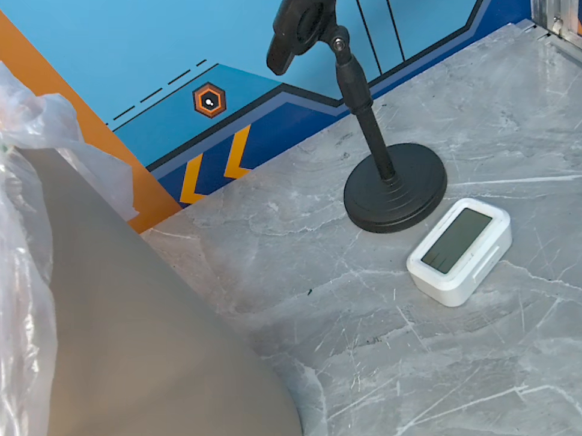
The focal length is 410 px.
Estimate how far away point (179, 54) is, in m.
0.506
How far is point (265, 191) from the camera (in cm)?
56.5
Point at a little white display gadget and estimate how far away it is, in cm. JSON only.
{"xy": [453, 259], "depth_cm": 34.2}
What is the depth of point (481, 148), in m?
0.437
